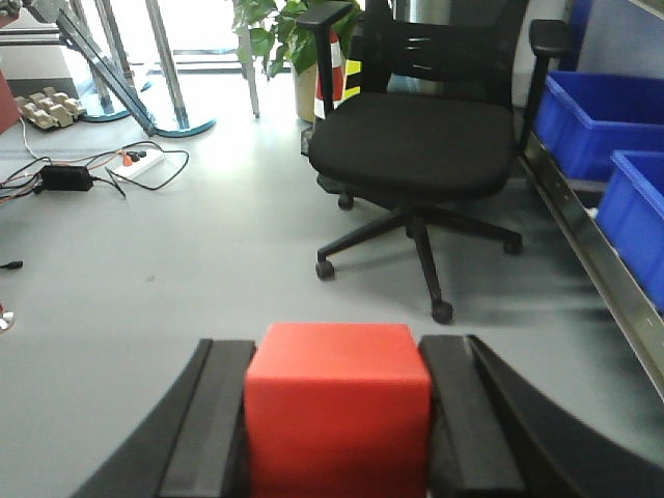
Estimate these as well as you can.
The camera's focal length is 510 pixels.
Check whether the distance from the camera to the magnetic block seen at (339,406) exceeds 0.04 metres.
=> Yes
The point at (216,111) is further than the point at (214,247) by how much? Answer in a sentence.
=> From the camera, the point at (216,111) is more distant than the point at (214,247) by 0.82 metres.
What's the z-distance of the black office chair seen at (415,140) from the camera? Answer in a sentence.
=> The distance from the camera to the black office chair seen at (415,140) is 1.24 metres.
